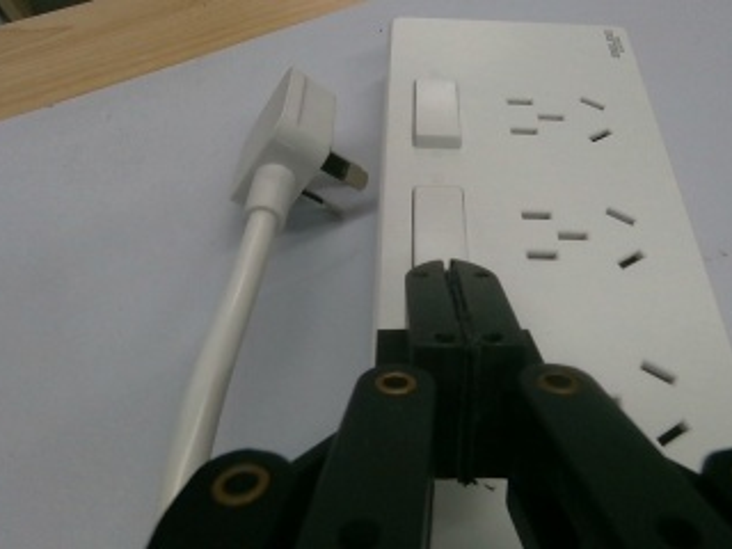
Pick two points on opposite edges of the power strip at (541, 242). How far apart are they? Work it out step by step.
Real size ≈ 8.4 cm
Endpoints: (381, 235), (697, 249)
Apparent size = sqrt((697 - 381)^2 + (249 - 235)^2) = 316 px
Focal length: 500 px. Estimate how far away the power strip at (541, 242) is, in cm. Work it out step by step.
Distance from the camera = focal length * real size / apparent size = 500 * 8.4 / 316 = 13.3 cm
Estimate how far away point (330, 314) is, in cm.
14.7
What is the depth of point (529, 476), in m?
0.07
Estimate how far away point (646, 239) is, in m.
0.13
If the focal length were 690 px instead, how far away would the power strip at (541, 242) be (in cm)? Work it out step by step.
Distance from the camera = focal length * real size / apparent size = 690 * 8.4 / 316 = 18.3 cm
